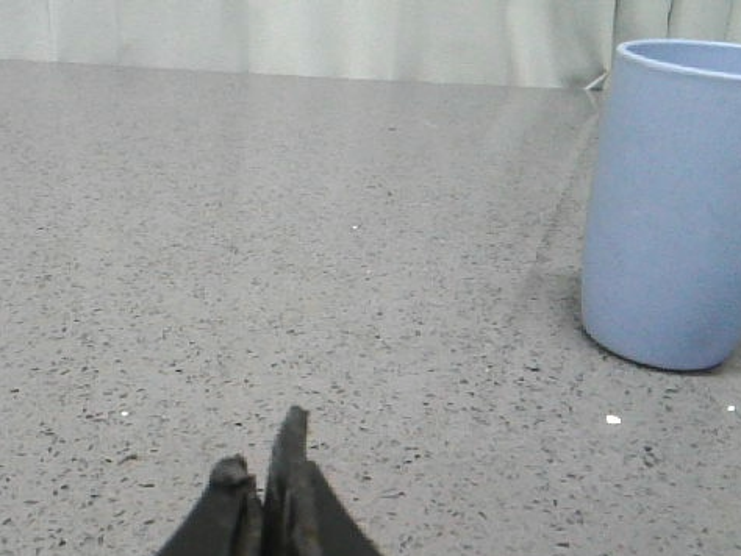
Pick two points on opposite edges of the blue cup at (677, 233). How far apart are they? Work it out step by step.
Physical size ≈ 12.1 cm
Edges: (677, 39), (677, 369)
Size in the image = 369 − 39 = 330 px
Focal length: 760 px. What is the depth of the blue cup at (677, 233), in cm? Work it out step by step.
Depth = focal length × physical size ÷ size in the image = 760 × 12.1 ÷ 330 = 27.9 cm
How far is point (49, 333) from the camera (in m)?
0.288
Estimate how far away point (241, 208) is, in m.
0.417
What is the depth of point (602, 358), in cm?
29.1
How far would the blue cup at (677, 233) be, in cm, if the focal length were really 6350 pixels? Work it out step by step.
Depth = focal length × physical size ÷ size in the image = 6350 × 12.1 ÷ 330 = 232.8 cm
